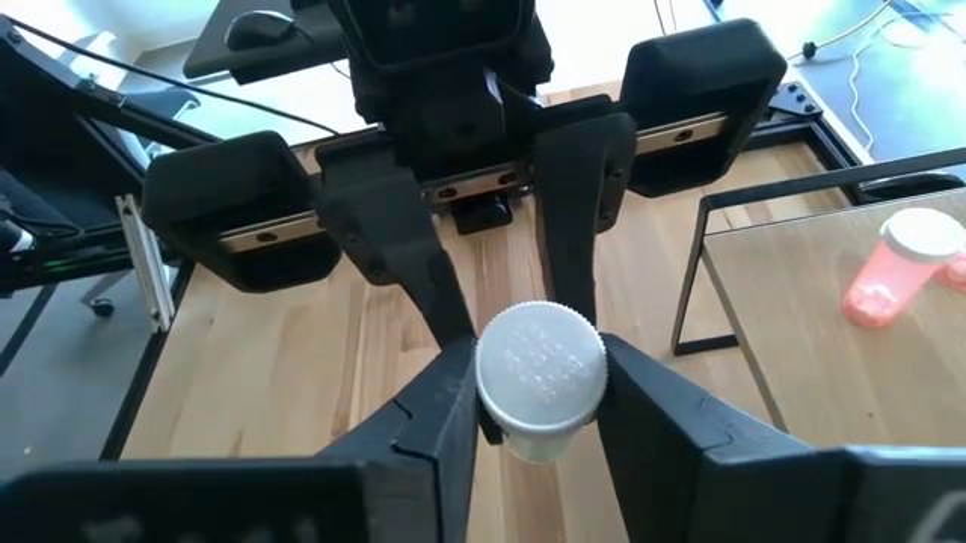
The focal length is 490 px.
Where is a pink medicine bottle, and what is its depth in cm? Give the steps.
Position in the image: (924, 236)
Edges: (877, 245), (920, 287)
Span in pixels = sqrt((920 - 877)^2 + (287 - 245)^2) = 60 px
Real span ≈ 2.6 cm
Distance = focal length * real span / span in pixels = 490 * 2.6 / 60 = 21.2 cm
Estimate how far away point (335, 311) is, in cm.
50.4
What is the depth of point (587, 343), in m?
0.10
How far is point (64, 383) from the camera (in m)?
1.58
